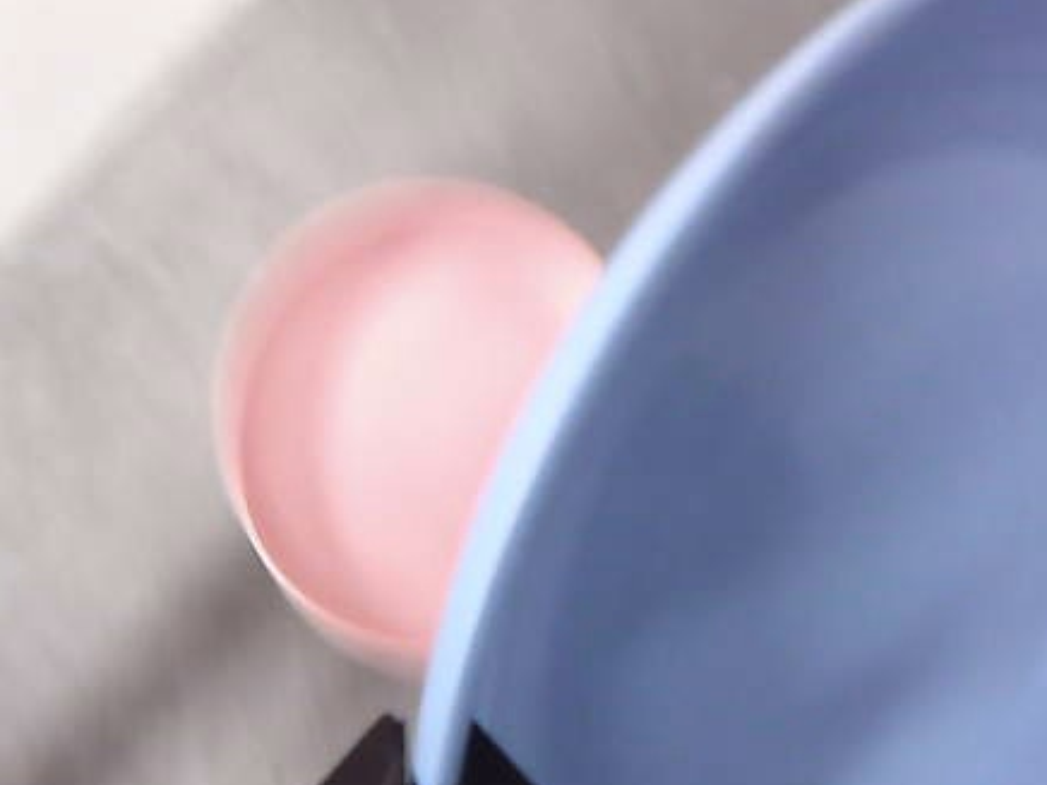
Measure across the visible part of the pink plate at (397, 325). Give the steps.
True size ≈ 19.0 cm
Opposite edges: (285, 588), (467, 183)
Apparent size = sqrt((467 - 285)^2 + (588 - 183)^2) = 444 px
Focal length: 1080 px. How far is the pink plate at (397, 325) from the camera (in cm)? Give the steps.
Distance from the camera = focal length * true size / apparent size = 1080 * 19.0 / 444 = 46.2 cm
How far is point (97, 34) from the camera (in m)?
1.45
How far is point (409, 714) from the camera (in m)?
0.52
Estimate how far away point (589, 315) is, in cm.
10.5
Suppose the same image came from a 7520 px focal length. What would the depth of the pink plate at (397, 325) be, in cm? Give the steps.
Distance from the camera = focal length * true size / apparent size = 7520 * 19.0 / 444 = 321.8 cm
